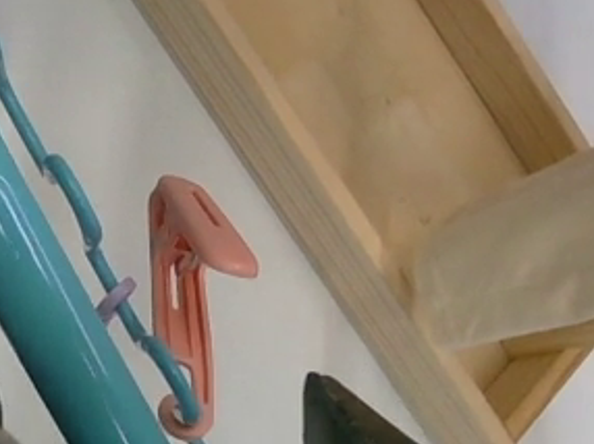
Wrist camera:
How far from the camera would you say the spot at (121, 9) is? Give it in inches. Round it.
About 20 inches.
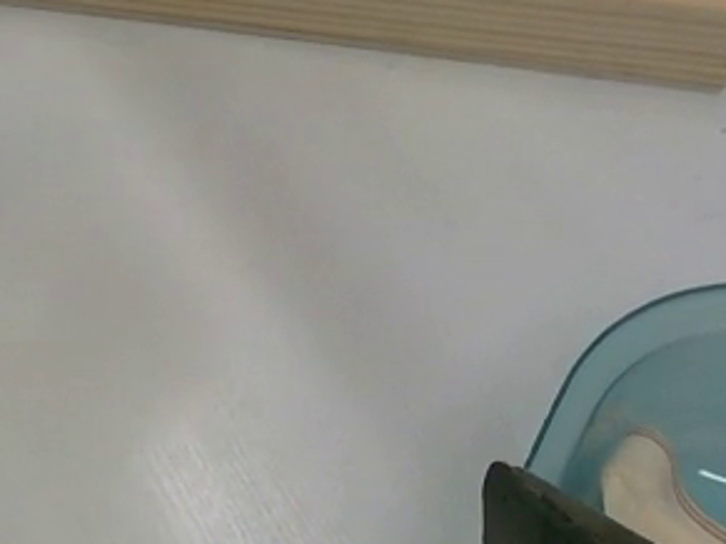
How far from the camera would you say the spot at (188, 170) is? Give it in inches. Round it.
About 19 inches.
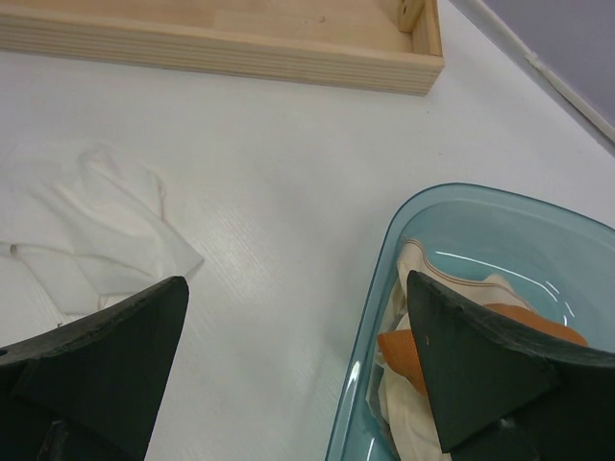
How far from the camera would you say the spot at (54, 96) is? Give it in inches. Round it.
About 16 inches.
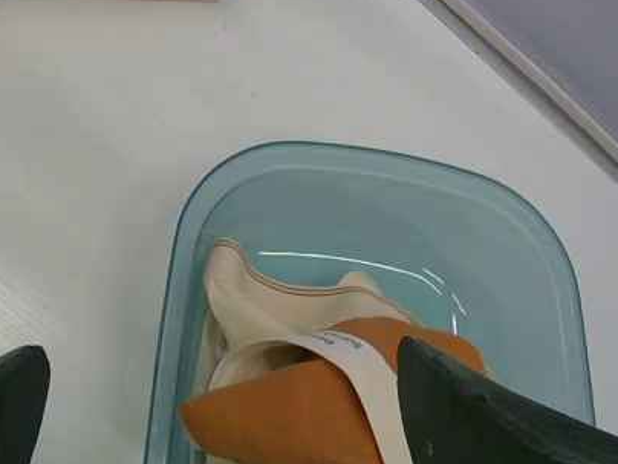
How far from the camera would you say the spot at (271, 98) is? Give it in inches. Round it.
About 18 inches.
